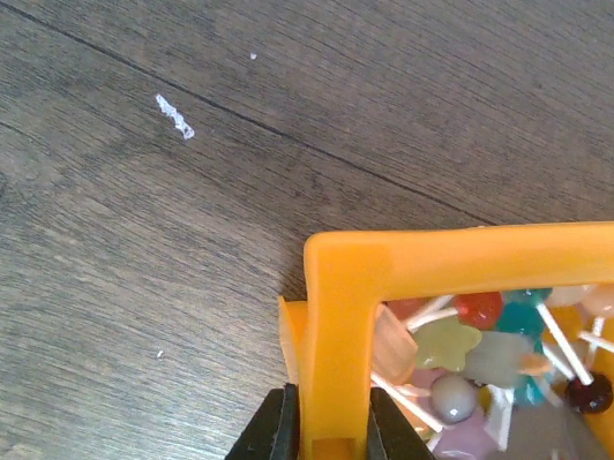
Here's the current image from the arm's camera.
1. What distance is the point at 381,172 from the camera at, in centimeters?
14.4 cm
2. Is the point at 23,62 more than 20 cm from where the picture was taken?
no
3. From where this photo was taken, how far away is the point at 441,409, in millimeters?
126 mm
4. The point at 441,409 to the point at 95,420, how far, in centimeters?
10.6 cm
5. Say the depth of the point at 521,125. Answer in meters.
0.148 m
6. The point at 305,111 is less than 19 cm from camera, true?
yes
